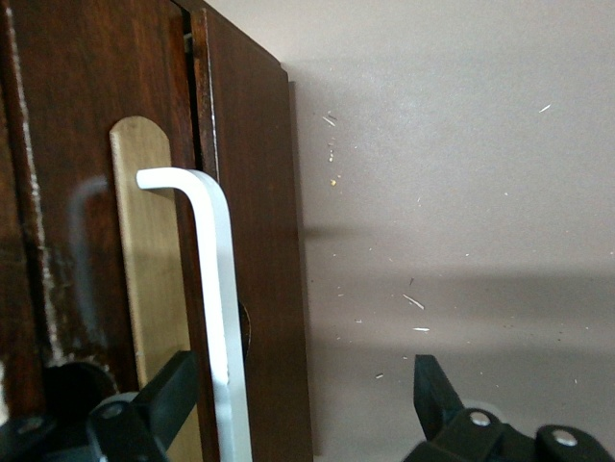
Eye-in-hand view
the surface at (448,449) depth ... 8.8 cm
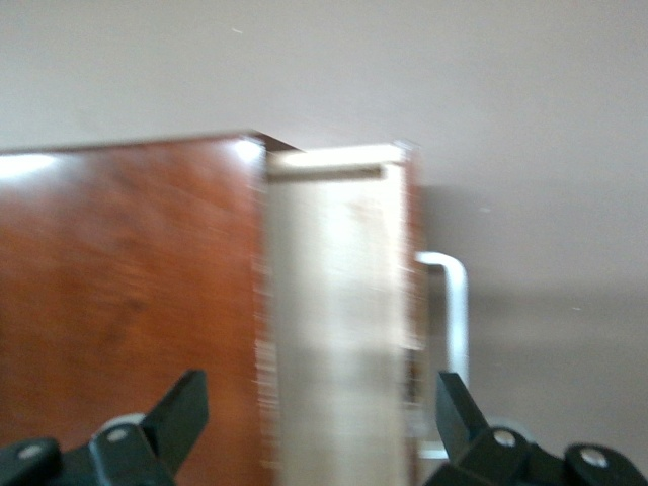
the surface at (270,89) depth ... 45.6 cm
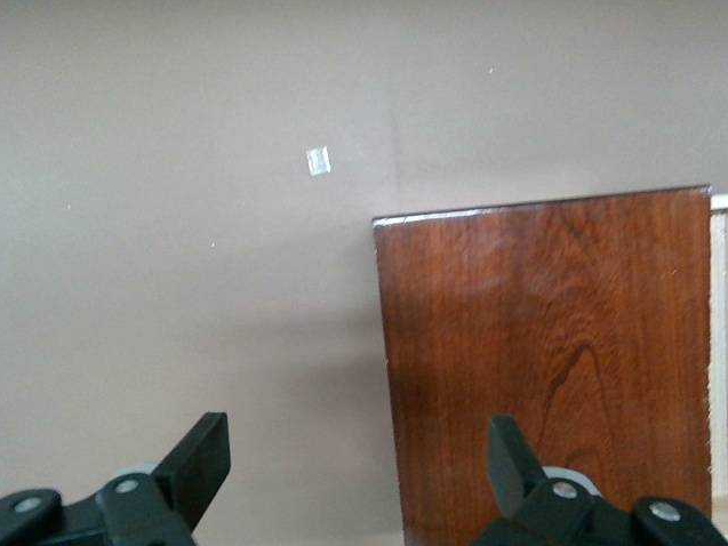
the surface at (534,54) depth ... 51.1 cm
